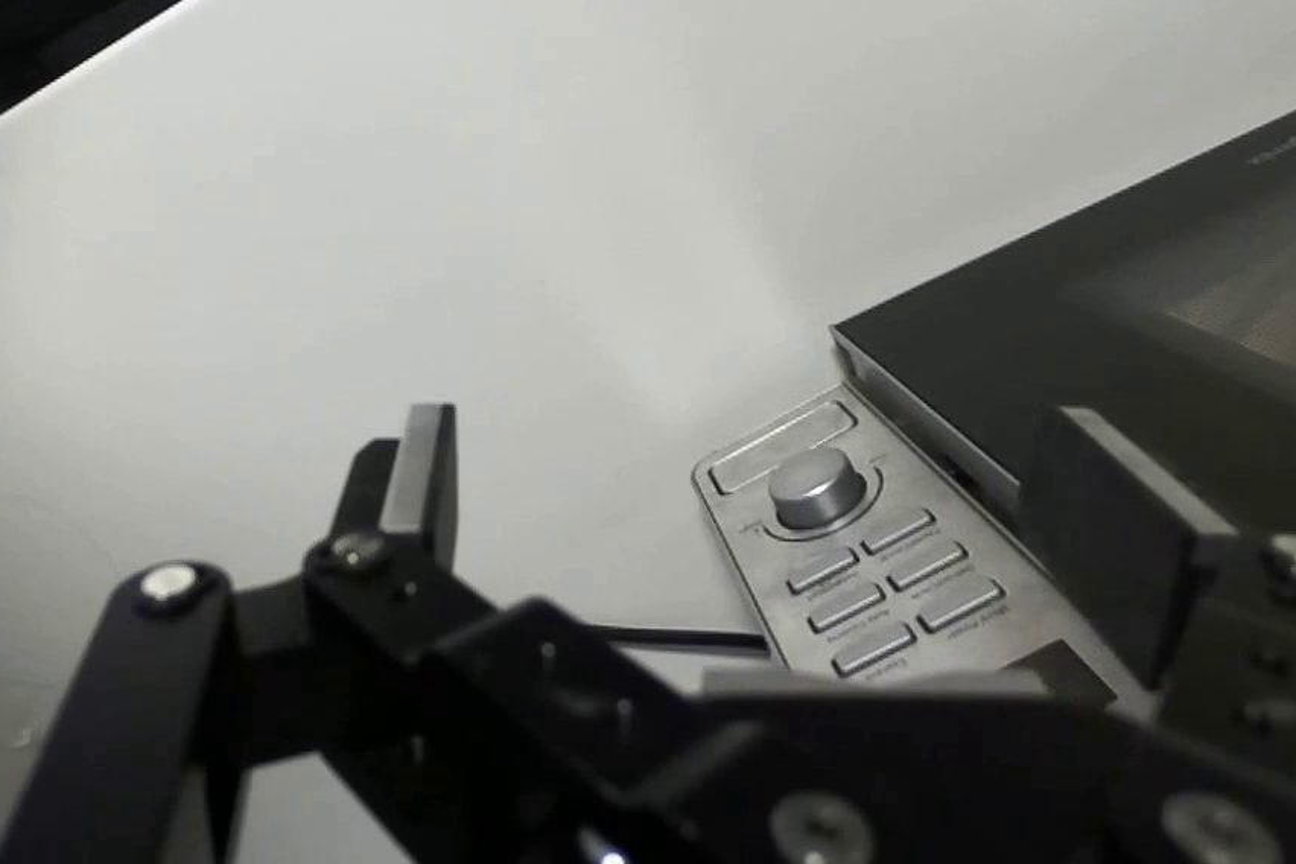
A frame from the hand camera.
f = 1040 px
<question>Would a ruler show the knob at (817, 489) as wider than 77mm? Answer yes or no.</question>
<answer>no</answer>
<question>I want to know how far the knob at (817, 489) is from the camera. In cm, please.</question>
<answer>35.9</answer>
